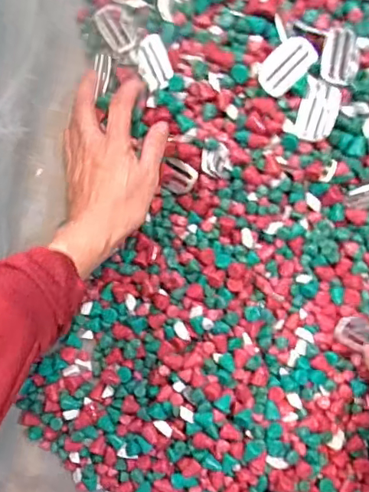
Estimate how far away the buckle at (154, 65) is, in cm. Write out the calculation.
Opposite edges: (146, 35), (163, 88)
True size: about 5.0 cm
Size in pixels = sqrt((163 - 146)^2 + (88 - 35)^2) = 56 px
Focal length: about 500 px
Depth = focal length * true size / size in pixels = 500 * 5.0 / 56 = 44.6 cm
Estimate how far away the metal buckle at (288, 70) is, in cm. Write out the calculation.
Opposite edges: (262, 88), (310, 42)
True size: about 5.4 cm
Size in pixels = sqrt((310 - 262)^2 + (88 - 42)^2) = 66 px
Depth = focal length * true size / size in pixels = 500 * 5.4 / 66 = 40.9 cm
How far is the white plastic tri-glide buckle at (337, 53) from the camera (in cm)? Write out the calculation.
Opposite edges: (340, 27), (340, 86)
True size: about 4.6 cm
Size in pixels = 86 - 27 = 59 px
Depth = focal length * true size / size in pixels = 500 * 4.6 / 59 = 39.0 cm
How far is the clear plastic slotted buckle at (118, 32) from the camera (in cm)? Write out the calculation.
Opposite edges: (101, 6), (131, 50)
True size: about 4.7 cm
Size in pixels = sqrt((131 - 101)^2 + (50 - 6)^2) = 53 px
Depth = focal length * true size / size in pixels = 500 * 4.7 / 53 = 44.3 cm
